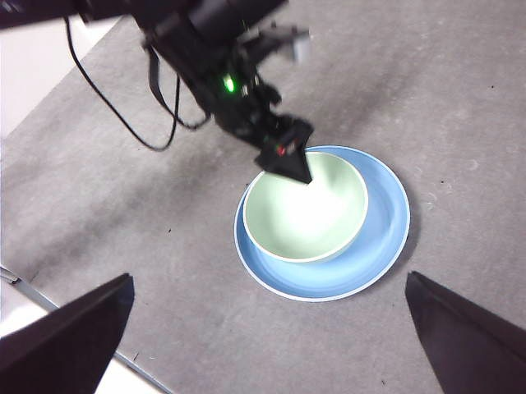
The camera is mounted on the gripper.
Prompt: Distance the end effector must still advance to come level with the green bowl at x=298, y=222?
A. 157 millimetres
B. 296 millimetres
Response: B

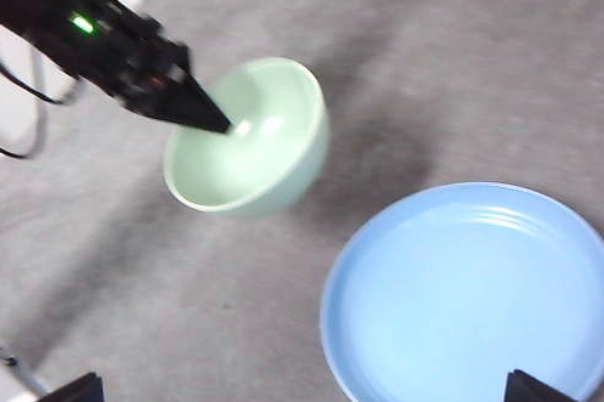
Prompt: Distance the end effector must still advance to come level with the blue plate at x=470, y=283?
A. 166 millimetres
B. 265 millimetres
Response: B

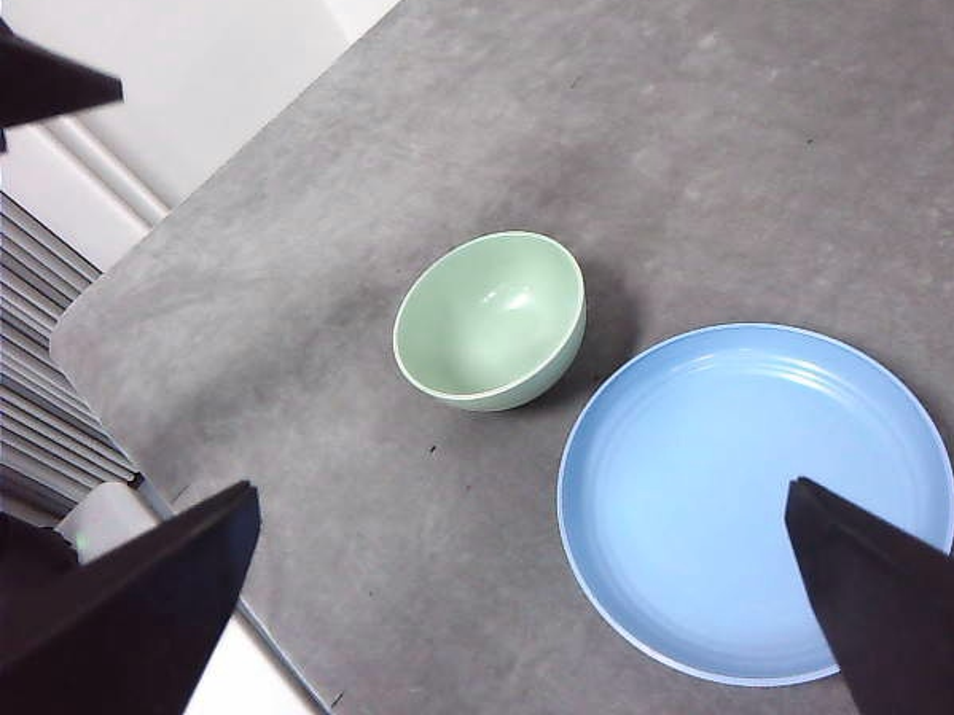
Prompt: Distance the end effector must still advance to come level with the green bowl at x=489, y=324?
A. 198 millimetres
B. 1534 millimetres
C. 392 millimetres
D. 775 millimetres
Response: C

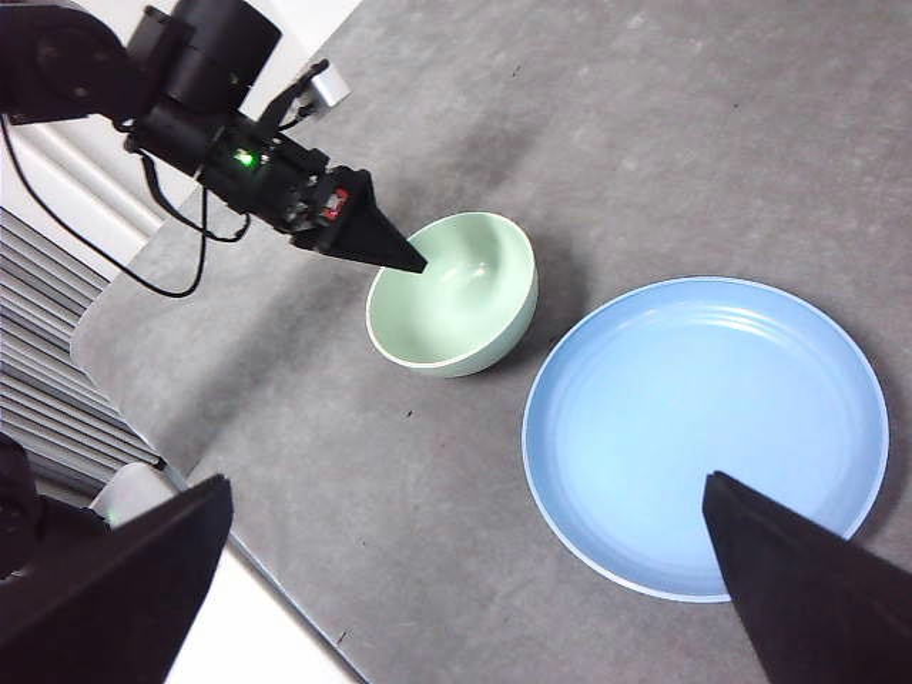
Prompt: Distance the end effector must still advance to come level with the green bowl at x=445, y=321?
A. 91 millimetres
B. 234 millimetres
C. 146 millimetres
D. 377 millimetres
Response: D

